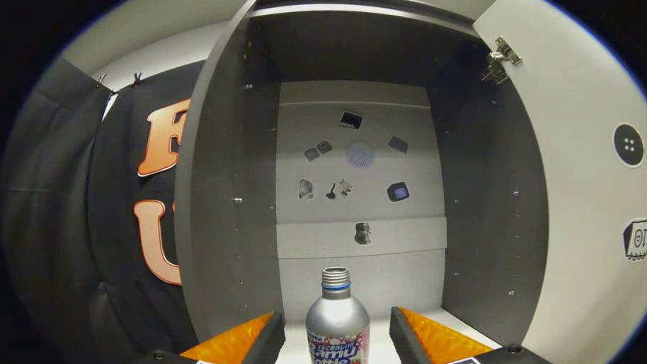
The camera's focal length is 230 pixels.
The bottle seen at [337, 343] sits 0.156 meters from the camera.
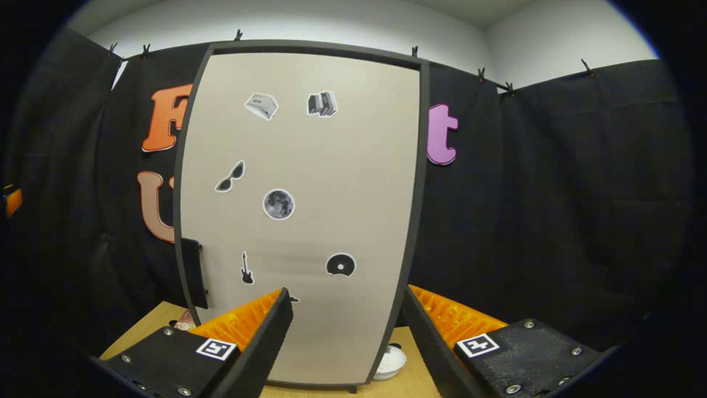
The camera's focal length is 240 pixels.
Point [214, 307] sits 0.277 meters from the camera.
